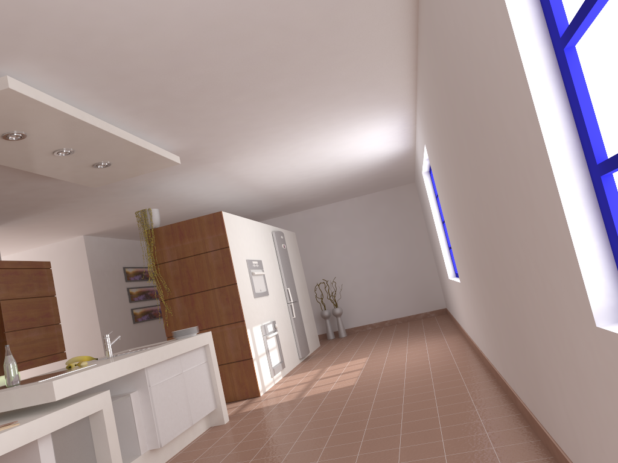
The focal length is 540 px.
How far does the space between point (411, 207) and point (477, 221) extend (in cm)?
708

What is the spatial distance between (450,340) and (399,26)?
4157 millimetres

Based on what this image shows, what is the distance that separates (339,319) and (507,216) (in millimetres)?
7831

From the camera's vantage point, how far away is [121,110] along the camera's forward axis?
3.81 meters

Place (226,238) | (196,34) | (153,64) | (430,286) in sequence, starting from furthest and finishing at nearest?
(430,286) → (226,238) → (153,64) → (196,34)

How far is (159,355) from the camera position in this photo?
3792 mm

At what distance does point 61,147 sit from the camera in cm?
388

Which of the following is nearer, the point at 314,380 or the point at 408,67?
the point at 408,67

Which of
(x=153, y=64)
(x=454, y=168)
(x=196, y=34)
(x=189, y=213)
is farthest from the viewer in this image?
(x=189, y=213)

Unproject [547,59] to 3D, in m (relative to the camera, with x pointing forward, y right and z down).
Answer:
(1.42, 0.63, -0.46)

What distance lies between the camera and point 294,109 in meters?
4.60

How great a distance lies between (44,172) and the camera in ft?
14.2

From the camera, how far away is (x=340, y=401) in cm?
449

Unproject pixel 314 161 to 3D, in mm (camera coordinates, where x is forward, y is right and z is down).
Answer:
(6654, 71, -867)

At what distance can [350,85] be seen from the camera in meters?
4.34

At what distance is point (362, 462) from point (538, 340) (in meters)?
1.26

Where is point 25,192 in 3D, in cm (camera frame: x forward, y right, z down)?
(523, -278, -38)

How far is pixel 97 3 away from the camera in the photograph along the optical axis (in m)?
2.53

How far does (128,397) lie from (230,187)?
386cm

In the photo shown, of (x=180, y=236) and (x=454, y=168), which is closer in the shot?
(x=454, y=168)

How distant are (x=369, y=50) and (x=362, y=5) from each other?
663mm

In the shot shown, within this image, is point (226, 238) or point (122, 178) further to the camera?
point (226, 238)

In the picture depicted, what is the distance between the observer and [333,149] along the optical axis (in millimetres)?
6269
